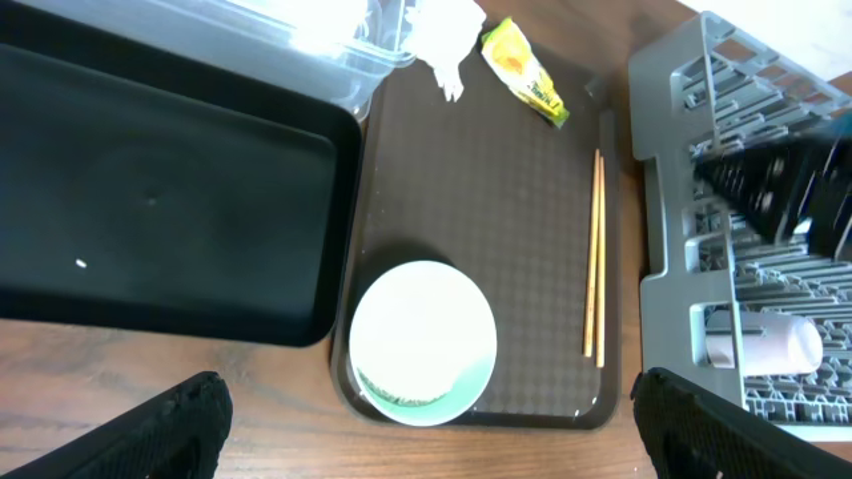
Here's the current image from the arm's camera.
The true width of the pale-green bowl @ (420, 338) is 11.5 cm.
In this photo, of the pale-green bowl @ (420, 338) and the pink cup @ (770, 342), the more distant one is the pink cup.
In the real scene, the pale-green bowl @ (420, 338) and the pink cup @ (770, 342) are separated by 36.7 cm, point to point.
